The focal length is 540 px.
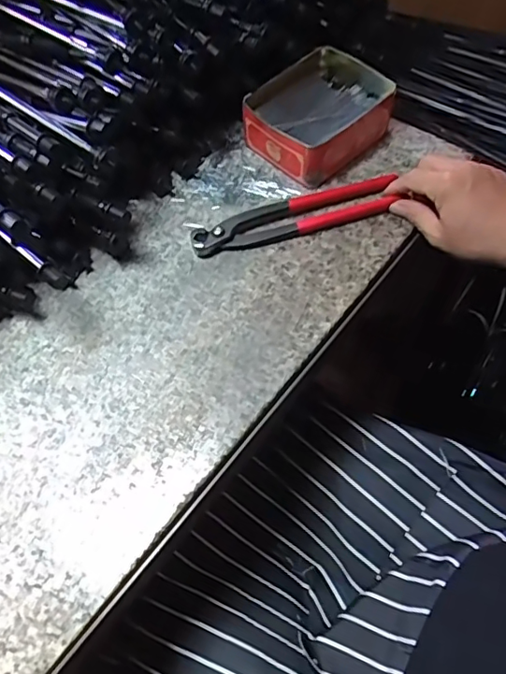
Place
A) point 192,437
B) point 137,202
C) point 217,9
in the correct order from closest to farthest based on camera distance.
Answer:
point 192,437 → point 217,9 → point 137,202

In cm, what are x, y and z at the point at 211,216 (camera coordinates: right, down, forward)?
(-3.8, -11.2, 50.7)

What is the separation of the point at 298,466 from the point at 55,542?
0.839ft

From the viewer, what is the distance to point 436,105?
557mm

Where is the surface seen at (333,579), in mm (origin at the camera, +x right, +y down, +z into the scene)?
(77, 233, 516)

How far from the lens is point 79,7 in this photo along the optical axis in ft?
1.561

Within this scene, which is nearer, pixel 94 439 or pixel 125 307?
pixel 94 439

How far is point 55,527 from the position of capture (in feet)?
1.221

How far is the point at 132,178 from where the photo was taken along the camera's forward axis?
0.503m

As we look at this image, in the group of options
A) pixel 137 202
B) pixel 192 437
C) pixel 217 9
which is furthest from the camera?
pixel 137 202

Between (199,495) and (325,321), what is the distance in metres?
0.170

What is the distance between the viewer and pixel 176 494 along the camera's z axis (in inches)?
14.94

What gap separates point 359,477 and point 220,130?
14.57 inches

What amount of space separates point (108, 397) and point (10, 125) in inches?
8.98

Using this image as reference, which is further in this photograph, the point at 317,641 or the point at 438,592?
the point at 317,641

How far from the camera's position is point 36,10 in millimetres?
500

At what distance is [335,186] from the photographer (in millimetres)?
513

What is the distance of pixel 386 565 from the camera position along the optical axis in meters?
0.492

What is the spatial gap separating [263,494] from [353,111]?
0.390 m

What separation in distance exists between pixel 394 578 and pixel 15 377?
1.189 feet

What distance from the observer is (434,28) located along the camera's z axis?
61.9 cm

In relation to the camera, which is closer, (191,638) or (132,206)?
(191,638)

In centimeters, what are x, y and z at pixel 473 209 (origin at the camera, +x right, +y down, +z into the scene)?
(17.4, -10.0, 43.2)
